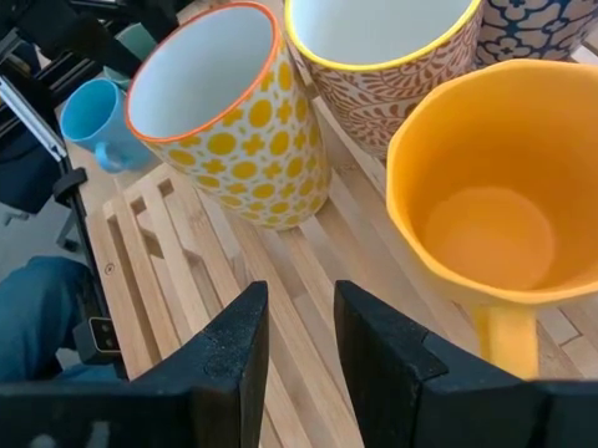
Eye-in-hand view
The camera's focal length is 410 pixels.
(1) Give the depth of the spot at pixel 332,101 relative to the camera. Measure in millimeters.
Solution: About 198 mm
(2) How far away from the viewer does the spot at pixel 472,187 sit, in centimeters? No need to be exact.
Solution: About 22 cm
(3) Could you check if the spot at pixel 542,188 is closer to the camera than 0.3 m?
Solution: Yes
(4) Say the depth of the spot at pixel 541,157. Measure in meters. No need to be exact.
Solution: About 0.19 m
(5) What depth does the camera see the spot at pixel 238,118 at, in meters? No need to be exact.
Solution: About 0.16 m
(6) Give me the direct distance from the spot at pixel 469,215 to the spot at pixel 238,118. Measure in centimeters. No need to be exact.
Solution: About 14 cm
